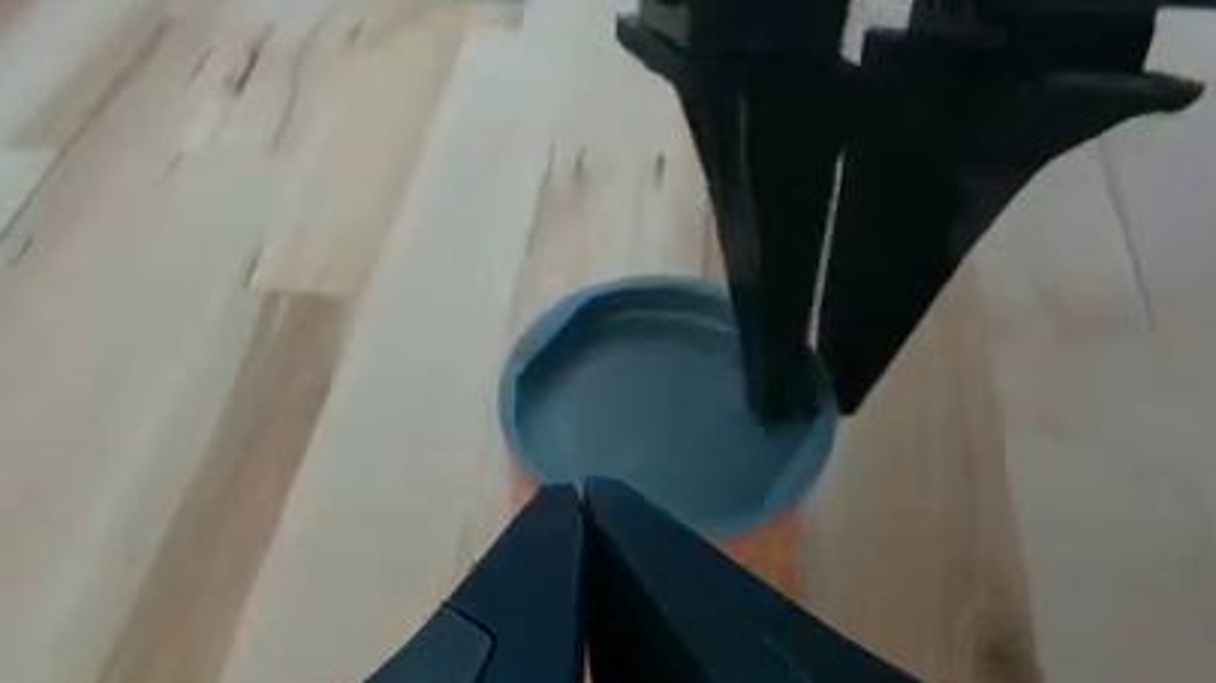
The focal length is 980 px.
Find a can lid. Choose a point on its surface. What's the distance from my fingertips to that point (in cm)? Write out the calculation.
Where the fingertips would meet: at (576, 524), depth ≈ 11.0 cm
Can lid: at (627, 407), depth ≈ 19.3 cm
Forward = object depth - fingertip depth = 19.3 - 11.0 = 8.3 cm
Right of the fingertips ≈ 1.8 cm
Down from the fingertips ≈ -0.8 cm
Distance = sqrt(forward^2 + right^2 + down^2) = sqrt(8.3^2 + 1.8^2 + (-0.8)^2) = 8.5 cm
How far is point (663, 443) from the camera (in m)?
0.188
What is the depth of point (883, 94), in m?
0.171
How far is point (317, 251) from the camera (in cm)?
30.8
